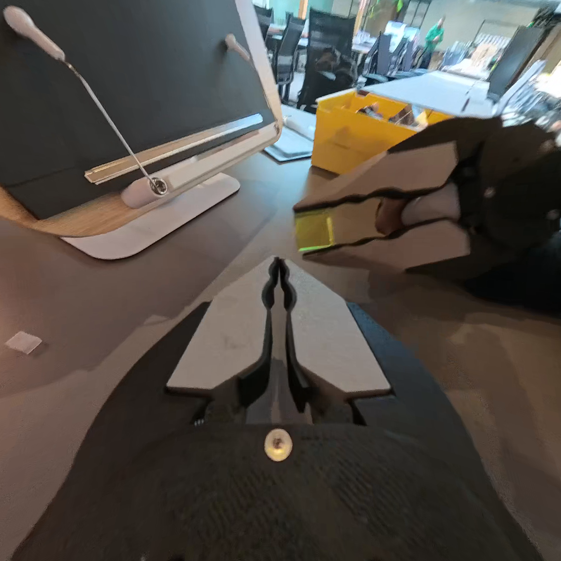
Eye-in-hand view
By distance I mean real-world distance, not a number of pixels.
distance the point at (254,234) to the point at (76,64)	18.9cm.
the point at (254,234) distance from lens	29.0cm.
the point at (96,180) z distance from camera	14.3cm.
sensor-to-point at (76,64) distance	13.6cm.
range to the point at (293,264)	12.2cm.
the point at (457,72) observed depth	409.4cm.
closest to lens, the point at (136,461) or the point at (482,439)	The point at (136,461).
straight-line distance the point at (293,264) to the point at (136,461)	9.4cm.
